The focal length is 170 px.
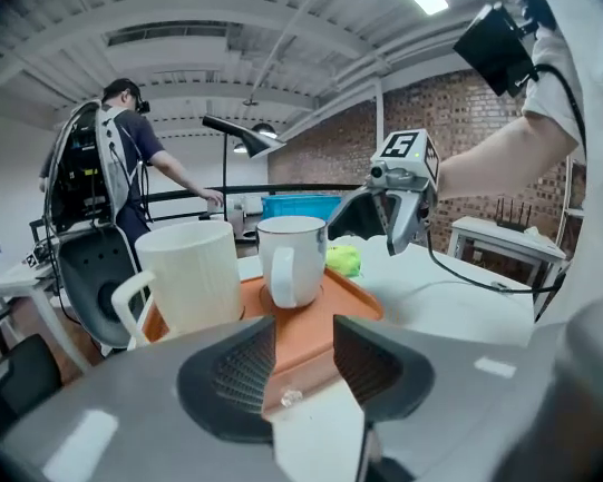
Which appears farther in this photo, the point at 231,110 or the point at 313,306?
the point at 231,110

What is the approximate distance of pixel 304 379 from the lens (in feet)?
0.430

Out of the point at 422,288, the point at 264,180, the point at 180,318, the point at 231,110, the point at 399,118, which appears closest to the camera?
the point at 180,318

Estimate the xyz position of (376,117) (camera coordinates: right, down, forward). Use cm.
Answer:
(112.3, -186.0, 204.0)

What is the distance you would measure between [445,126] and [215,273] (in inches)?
94.87

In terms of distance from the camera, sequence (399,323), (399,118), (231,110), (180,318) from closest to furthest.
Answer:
(180,318) → (399,323) → (399,118) → (231,110)

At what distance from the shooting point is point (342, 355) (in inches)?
3.95

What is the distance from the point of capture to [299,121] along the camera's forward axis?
3.599 m

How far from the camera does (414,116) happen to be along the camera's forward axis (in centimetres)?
155.6

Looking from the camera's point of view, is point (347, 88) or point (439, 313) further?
point (347, 88)

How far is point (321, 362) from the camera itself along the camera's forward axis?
134 mm

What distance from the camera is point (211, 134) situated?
443.8 centimetres

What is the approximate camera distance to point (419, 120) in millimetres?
1515

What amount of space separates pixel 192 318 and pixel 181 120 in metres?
5.689

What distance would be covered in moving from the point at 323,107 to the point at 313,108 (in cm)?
51.0

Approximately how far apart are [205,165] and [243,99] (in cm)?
285.1

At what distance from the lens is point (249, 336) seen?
8.0 centimetres

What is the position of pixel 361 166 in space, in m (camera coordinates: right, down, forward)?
(0.992, -1.230, 2.530)

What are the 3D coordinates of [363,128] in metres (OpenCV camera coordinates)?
(1.007, -1.818, 2.297)

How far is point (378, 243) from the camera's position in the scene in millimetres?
580

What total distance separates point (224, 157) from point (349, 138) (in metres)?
2.792

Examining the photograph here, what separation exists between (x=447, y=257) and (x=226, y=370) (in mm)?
627

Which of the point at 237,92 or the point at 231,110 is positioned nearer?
the point at 237,92
